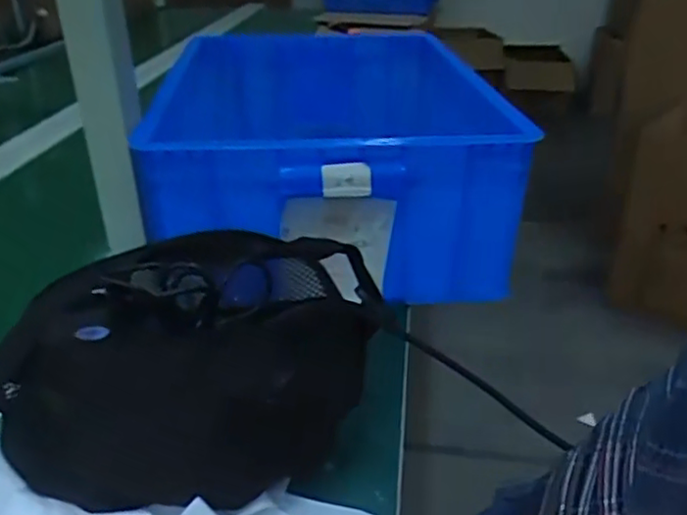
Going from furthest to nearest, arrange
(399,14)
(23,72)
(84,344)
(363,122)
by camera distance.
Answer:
(399,14) → (23,72) → (363,122) → (84,344)

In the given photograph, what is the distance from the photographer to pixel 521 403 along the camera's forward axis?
4.983ft

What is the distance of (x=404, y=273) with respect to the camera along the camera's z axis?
0.646 meters

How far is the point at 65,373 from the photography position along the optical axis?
14.89 inches

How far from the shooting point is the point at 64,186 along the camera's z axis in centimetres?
110.9

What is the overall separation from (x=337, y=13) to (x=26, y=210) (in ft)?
4.803

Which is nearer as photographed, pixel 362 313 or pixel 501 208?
pixel 362 313

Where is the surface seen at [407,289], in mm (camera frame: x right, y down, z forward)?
(66, 33, 659)

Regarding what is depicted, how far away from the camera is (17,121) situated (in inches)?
59.64

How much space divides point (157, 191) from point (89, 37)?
131 mm

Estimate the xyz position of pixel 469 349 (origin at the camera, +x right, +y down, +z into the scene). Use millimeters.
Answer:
(308, 223, 1540)

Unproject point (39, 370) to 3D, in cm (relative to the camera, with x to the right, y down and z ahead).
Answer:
(-18.0, 6.7, 37.4)

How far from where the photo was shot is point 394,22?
1.826 meters

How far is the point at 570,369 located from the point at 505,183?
3.445 ft

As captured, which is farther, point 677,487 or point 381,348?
point 381,348

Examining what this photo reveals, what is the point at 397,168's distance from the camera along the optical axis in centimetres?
54.0

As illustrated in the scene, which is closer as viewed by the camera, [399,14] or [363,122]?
[363,122]

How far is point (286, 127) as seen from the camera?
3.591 feet

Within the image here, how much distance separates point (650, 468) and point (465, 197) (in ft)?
1.331

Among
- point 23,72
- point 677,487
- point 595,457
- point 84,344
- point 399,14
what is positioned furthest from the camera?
point 399,14

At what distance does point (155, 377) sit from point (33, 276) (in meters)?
0.923

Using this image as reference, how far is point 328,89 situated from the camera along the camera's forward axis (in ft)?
3.314

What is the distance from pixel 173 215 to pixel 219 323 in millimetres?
212
